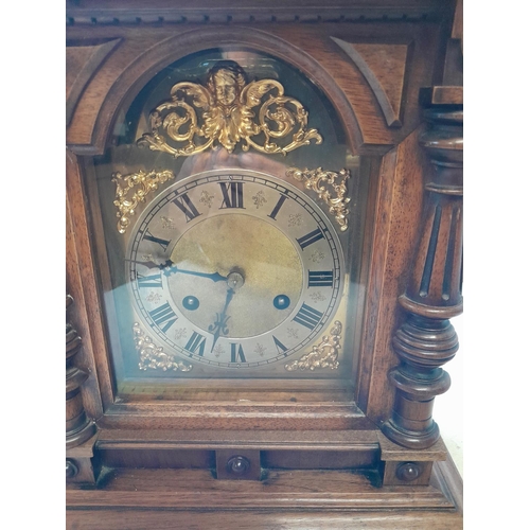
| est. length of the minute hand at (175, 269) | 7.6 centimeters |
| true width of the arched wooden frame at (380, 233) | 27.5 centimeters |
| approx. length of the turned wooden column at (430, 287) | 25.2 centimeters |
